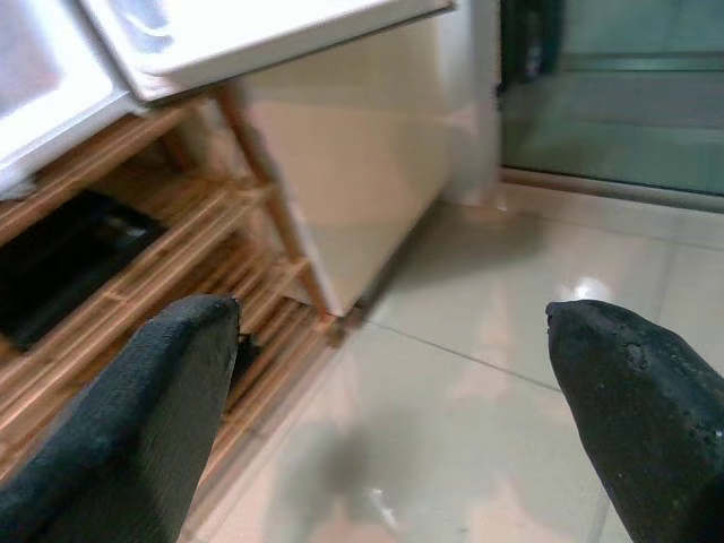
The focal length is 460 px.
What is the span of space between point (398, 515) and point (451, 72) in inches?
35.62

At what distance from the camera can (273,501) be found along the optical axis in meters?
0.837

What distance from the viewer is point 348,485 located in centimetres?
83.1

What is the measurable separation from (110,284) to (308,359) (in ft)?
1.539

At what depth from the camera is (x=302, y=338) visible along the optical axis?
0.996 m

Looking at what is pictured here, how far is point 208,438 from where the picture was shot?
8.5cm

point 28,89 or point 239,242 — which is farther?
point 239,242

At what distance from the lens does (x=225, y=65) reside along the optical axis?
0.520 metres

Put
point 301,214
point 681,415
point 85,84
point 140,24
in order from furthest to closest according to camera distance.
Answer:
1. point 301,214
2. point 85,84
3. point 140,24
4. point 681,415

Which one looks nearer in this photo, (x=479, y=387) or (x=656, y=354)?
(x=656, y=354)

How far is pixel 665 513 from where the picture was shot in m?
0.067

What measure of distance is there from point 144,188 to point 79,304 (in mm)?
255

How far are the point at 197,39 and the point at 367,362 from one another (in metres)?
0.684

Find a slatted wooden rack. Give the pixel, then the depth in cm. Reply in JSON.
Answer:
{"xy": [170, 256], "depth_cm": 72.0}

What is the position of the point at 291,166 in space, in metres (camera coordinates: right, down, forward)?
(-0.119, -0.169, 0.757)

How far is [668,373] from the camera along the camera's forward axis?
0.217 ft

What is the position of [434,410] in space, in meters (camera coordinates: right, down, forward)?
(0.139, 0.273, 0.880)

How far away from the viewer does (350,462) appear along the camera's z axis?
2.801 feet
